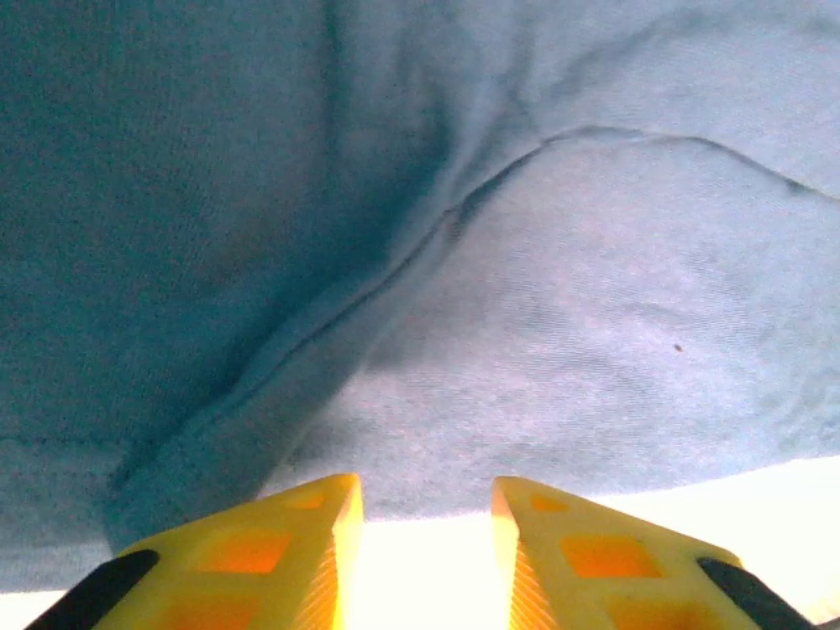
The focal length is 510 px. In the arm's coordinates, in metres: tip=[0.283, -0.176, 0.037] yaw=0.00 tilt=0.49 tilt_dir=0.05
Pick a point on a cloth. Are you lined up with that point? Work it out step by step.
Cloth: pixel (439, 246)
Where the gripper would land: (370, 419)
Offset right in the picture ≈ 0.016 m
Offset up in the picture ≈ 0.039 m
Picture right, in the arm's axes = (cos(yaw), sin(yaw)) = (cos(0.00), sin(0.00)) = (1.000, 0.000)
Picture up, in the arm's axes = (-sin(yaw), cos(yaw)) = (0.000, 1.000)
Move = offset right · picture right + offset up · picture up = 0.016 · (1.000, 0.000) + 0.039 · (0.000, 1.000) = (0.016, 0.039) m
Target = tip + move = (0.283, -0.176) + (0.016, 0.039) = (0.299, -0.137) m
Length of the move = √(0.016² + 0.039²) = 0.042 m
Lined up (within 0.02 m)? 0.042 ≥ 0.02, so no
